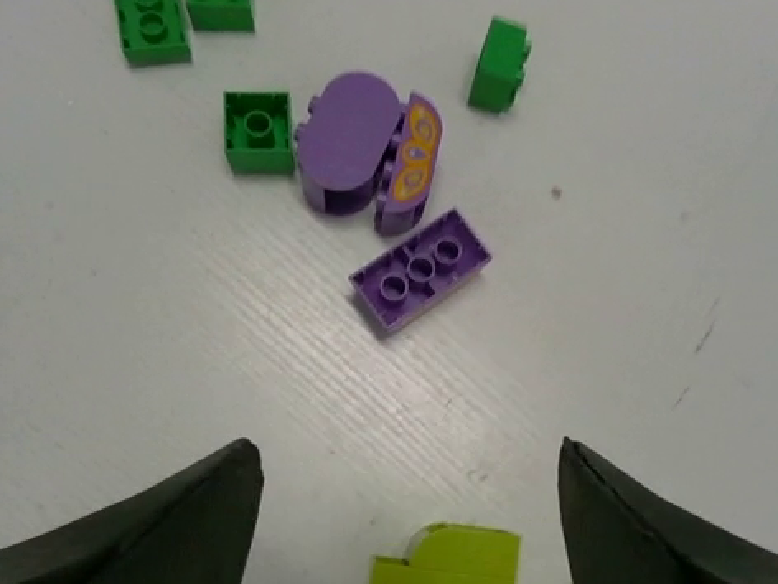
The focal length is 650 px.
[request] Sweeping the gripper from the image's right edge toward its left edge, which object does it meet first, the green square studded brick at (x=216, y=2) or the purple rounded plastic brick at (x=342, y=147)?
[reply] The purple rounded plastic brick
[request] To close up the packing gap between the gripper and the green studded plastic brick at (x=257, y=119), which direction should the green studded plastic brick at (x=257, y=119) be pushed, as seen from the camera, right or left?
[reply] Right
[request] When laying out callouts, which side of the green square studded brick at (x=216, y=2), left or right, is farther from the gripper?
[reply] Left
